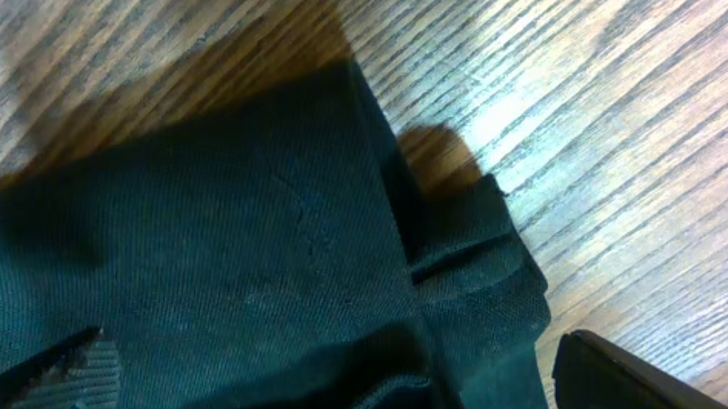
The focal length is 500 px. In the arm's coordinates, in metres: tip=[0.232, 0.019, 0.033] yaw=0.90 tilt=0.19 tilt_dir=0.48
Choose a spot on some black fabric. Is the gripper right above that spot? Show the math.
Black fabric: at (317, 306)
Going straight down, the gripper lands at: (318, 279)
Error right in the picture ≈ 0.000 m
Error up in the picture ≈ -0.008 m
Picture right, in the arm's axes = (cos(yaw), sin(yaw)) = (cos(0.90), sin(0.90)) = (0.622, 0.783)
Picture up, in the arm's axes = (-sin(yaw), cos(yaw)) = (-0.783, 0.622)
Move = error right * picture right + error up * picture up = 0.000 * (0.622, 0.783) + (-0.008) * (-0.783, 0.622) = (0.006, -0.005) m
Goal = tip + move = (0.232, 0.019) + (0.006, -0.005) = (0.238, 0.014) m
Distance to move = sqrt(0.006^2 + (-0.005)^2) = 0.008 m
Lined up (within 0.02 m)? 0.008 < 0.02, so yes
